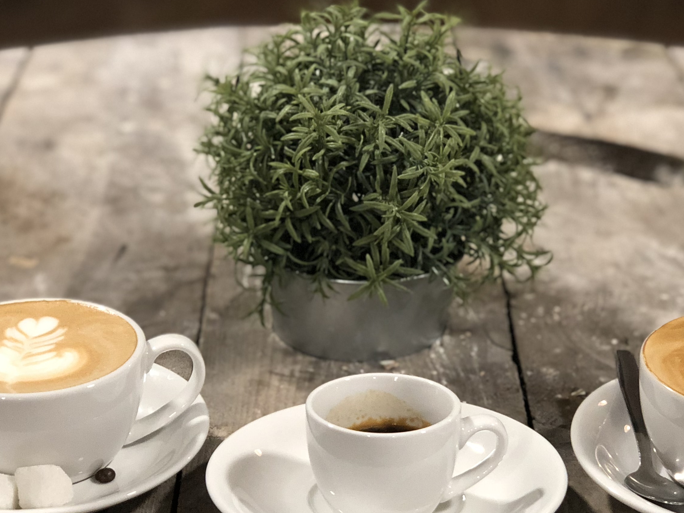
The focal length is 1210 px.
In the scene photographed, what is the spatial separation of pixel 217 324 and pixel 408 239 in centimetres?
23

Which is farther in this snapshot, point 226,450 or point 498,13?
point 498,13

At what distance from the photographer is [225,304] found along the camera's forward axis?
3.45 ft

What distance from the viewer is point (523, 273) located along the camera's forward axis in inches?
43.9

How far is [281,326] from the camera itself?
973mm

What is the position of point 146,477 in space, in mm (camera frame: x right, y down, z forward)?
(-124, 141, 769)

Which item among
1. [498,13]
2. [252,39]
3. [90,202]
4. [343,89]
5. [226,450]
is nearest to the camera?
[226,450]

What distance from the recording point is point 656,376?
0.74 metres

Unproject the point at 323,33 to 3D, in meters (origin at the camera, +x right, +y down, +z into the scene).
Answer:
(-0.02, -0.19, 1.03)

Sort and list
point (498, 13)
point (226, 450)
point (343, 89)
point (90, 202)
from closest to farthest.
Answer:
point (226, 450) < point (343, 89) < point (90, 202) < point (498, 13)

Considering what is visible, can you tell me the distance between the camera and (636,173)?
1.33 meters

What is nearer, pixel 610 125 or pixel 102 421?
pixel 102 421

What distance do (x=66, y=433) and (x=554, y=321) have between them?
1.48 feet

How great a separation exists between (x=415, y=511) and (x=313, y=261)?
0.26 metres

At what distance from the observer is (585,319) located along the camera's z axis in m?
1.02

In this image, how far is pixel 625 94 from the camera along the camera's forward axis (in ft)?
4.97

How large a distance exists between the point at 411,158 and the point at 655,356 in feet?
0.74

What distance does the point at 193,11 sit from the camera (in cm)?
412

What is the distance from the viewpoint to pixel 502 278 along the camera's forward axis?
1.09 m

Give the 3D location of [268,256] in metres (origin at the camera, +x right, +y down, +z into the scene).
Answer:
(-0.06, 0.00, 0.92)

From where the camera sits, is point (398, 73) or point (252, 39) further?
point (252, 39)

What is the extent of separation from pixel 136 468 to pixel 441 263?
281mm

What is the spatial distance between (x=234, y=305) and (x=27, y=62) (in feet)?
2.38
